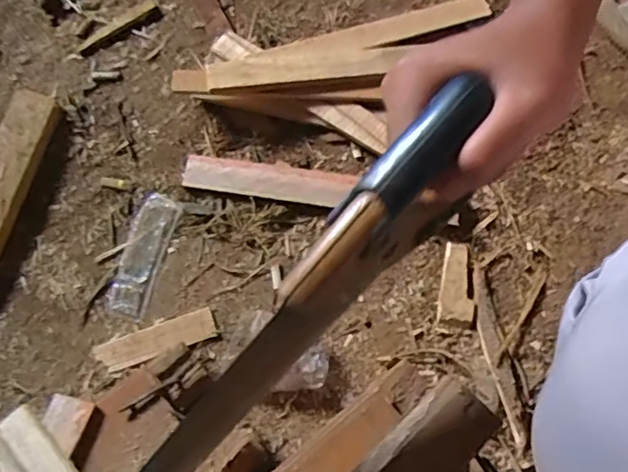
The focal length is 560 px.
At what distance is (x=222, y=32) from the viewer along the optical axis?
66.8cm

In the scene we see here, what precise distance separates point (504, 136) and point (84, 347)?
18.83 inches

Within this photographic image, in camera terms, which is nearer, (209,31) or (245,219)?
(245,219)

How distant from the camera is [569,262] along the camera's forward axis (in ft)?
1.914

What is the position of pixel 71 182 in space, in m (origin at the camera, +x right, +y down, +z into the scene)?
(-0.270, -0.060, 0.628)

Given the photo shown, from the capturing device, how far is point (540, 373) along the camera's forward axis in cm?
54.7

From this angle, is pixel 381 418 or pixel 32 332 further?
pixel 32 332

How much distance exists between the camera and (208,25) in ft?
2.229

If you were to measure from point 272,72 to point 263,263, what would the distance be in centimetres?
20.6

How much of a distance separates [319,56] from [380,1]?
0.424 feet

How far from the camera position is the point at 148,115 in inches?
25.44

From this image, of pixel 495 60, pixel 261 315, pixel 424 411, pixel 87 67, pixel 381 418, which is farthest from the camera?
pixel 87 67

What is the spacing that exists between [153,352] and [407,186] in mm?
388

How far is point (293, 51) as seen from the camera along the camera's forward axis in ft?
2.076

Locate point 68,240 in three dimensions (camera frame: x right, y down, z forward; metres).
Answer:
(-0.266, 0.005, 0.609)

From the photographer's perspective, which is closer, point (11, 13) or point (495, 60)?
point (495, 60)

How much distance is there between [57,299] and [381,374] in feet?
1.133

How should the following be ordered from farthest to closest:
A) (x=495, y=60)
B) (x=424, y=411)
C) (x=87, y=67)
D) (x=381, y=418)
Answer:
(x=87, y=67) → (x=381, y=418) → (x=424, y=411) → (x=495, y=60)

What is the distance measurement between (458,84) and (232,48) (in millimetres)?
426

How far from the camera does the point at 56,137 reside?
63.0cm

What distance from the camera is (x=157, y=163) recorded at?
2.069ft

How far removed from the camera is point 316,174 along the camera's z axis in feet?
1.987

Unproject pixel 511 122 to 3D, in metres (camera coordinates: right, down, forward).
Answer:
(0.094, -0.054, 0.268)
